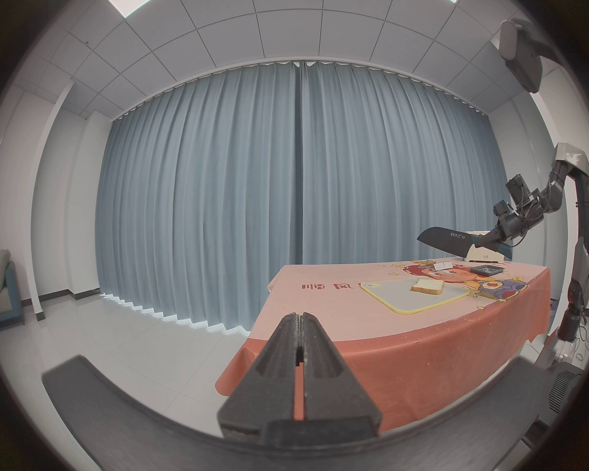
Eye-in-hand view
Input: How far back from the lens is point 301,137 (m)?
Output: ~1.19 meters
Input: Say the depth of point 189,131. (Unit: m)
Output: ~1.22 meters
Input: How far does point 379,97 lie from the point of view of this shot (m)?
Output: ~1.15 meters
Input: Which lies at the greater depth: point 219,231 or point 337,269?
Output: point 219,231
